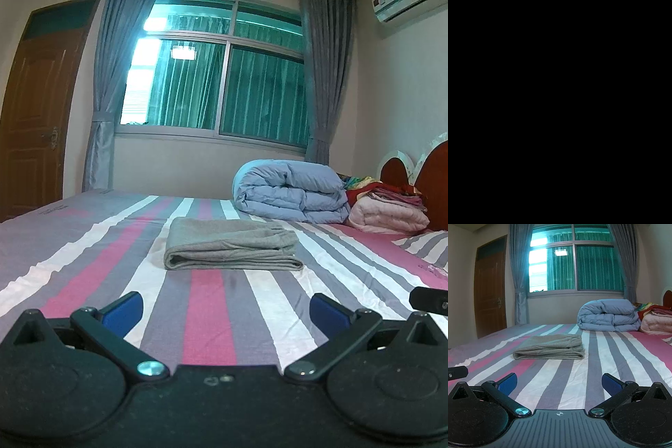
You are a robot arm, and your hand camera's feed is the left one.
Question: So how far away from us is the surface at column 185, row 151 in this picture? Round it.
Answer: 73 in

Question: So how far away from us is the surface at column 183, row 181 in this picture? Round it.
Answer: 75 in

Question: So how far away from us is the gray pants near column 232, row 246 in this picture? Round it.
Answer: 20 in

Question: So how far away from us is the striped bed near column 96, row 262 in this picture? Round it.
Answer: 17 in

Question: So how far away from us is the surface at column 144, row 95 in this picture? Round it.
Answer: 70 in

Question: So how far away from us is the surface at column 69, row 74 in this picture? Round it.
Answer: 60 in

